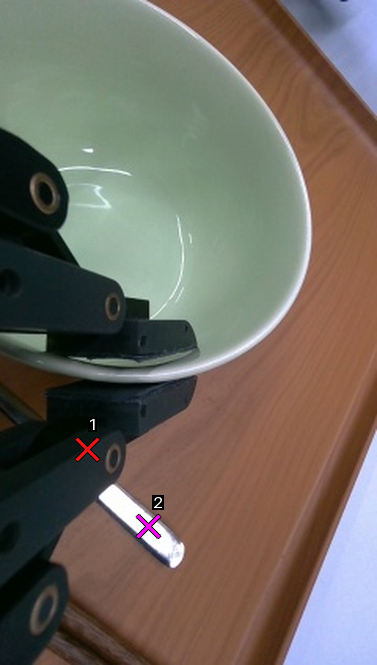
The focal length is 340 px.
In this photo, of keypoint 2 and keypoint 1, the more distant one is keypoint 2.
